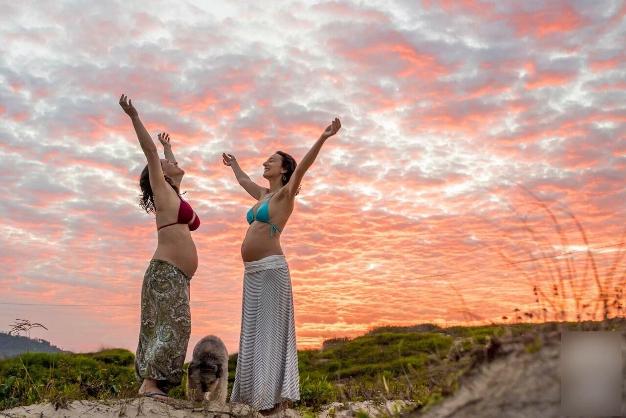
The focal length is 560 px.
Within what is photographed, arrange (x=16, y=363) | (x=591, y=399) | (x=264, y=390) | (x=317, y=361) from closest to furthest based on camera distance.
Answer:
(x=591, y=399), (x=264, y=390), (x=16, y=363), (x=317, y=361)

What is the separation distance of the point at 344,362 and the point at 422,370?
12.3m

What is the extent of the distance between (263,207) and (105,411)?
9.24 feet

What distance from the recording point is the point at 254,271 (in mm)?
6801

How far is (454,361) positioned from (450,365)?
0.22 ft

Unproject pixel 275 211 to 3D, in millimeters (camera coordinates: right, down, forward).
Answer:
(-461, 33, 6824)

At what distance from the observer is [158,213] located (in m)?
6.61

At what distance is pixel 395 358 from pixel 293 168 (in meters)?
9.47

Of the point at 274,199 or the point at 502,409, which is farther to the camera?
the point at 274,199

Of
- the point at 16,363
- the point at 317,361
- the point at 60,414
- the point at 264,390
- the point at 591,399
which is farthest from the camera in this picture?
the point at 317,361

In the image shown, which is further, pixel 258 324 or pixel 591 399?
pixel 258 324

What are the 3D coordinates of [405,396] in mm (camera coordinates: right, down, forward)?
(1208, 2457, 7348)

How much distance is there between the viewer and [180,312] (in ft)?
21.0

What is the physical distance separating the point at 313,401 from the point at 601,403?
18.6 ft

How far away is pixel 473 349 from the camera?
13.3 ft

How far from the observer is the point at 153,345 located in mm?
6293

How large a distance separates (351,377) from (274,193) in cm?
855

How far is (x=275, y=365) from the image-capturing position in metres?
6.58

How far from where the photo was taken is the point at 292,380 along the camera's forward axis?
657 cm

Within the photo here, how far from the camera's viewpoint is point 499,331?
164 inches

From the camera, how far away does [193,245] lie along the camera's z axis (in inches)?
263

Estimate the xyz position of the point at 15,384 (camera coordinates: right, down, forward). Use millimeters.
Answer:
(-3797, 2243, 7156)
